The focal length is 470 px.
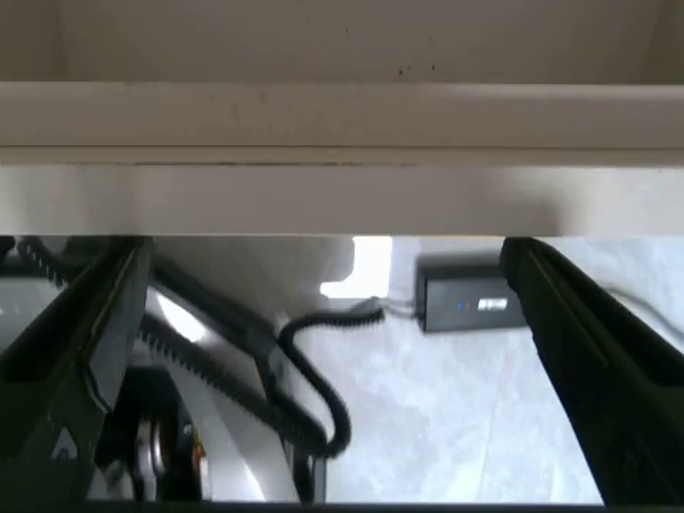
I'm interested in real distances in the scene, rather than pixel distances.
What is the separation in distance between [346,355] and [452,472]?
0.361 meters

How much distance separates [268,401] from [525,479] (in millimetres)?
661

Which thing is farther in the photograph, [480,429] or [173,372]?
[480,429]

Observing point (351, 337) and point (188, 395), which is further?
point (351, 337)

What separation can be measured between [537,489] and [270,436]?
694mm

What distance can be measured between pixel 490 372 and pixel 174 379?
542mm

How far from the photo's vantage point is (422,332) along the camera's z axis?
768mm

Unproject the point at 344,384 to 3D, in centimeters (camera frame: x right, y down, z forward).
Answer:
(0.2, 21.7, 79.4)

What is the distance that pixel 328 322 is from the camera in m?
0.720

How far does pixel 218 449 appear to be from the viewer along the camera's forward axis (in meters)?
0.521

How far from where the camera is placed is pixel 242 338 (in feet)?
1.606

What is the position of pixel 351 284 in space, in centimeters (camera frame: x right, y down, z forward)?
(1.2, 4.1, 69.4)

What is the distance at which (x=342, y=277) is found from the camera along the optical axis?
0.687 metres

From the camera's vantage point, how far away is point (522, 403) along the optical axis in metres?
0.823

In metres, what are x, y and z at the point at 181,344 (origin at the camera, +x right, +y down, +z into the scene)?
(-0.164, 0.089, 0.458)

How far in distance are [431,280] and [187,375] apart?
382mm

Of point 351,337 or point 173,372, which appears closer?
point 173,372

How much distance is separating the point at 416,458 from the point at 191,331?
0.599 meters

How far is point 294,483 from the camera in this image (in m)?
0.576

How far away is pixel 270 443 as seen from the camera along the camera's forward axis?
0.543 m

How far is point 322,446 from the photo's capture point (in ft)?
1.830
